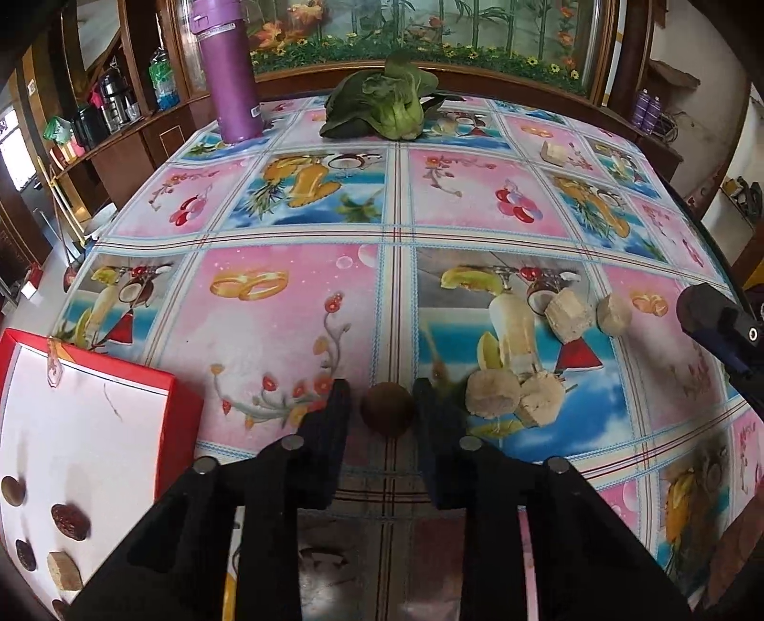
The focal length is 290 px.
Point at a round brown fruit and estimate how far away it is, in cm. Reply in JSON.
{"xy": [387, 416], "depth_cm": 10.8}
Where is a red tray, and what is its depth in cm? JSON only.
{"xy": [179, 421], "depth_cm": 9.9}
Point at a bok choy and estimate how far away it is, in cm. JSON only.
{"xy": [382, 105], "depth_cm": 23.8}
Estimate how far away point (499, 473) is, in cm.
6.5
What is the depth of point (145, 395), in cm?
11.7
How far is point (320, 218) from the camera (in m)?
0.197
